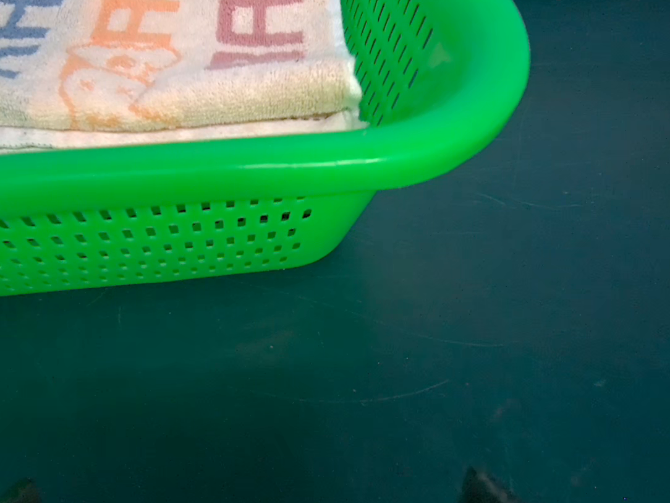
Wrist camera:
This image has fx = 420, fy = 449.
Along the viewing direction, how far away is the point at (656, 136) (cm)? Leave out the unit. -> 27.4
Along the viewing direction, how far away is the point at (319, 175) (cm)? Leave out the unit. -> 10.4
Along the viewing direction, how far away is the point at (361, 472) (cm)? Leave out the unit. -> 15.2
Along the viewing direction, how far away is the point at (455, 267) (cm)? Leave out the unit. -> 20.3
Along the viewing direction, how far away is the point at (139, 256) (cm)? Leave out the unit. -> 14.3
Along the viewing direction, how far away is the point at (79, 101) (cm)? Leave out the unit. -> 14.6
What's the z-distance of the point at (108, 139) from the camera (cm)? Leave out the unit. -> 15.0
